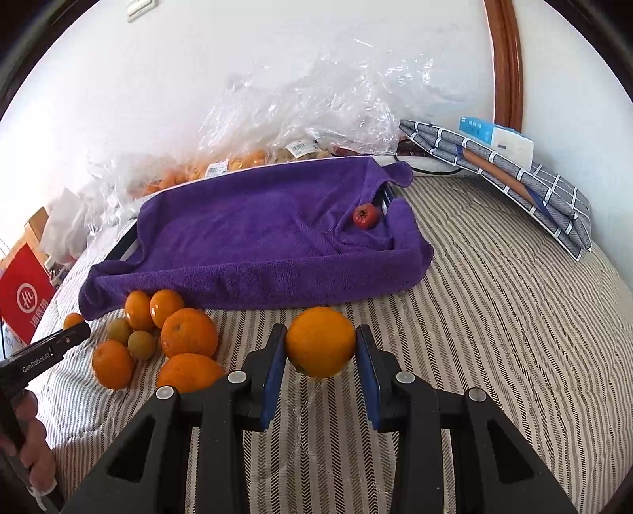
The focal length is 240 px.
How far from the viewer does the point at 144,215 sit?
27.6 cm

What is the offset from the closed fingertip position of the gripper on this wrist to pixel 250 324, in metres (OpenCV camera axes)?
(-0.053, 0.004, 0.041)

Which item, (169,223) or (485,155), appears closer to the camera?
(485,155)

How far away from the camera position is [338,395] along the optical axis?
12.5 cm

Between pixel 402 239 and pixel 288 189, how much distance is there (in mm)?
183

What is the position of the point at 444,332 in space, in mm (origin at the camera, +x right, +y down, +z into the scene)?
(82, 42, 144)

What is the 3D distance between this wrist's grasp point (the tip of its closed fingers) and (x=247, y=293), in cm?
7.0

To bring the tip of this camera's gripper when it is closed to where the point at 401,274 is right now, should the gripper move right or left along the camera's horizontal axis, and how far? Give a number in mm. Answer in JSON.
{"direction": "right", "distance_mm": 54}

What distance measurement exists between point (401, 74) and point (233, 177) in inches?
10.69

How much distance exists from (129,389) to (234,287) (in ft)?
0.408

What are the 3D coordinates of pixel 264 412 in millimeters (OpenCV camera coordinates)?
(-17, 43, 62)

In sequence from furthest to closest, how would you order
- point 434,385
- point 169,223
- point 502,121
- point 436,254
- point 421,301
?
point 502,121, point 169,223, point 436,254, point 421,301, point 434,385

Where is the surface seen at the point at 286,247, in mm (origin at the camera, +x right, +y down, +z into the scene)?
(-32, -20, 221)

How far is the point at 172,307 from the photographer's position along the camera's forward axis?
0.527 ft

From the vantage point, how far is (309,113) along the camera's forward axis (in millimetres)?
359

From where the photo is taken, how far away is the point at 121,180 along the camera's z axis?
298 mm

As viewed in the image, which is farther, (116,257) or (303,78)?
(303,78)

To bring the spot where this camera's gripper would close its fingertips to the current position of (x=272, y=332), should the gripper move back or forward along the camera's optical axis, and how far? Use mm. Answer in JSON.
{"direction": "back", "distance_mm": 25}

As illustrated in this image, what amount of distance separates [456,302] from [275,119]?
0.417m

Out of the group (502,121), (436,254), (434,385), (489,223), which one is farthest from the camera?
(502,121)

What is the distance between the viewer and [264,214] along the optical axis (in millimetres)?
271

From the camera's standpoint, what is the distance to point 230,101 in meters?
0.370

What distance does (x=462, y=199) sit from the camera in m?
0.272

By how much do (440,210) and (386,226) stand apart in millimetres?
98

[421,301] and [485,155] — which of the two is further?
[485,155]

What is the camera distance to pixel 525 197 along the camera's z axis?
20.6 centimetres

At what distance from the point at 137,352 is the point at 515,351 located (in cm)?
27.6
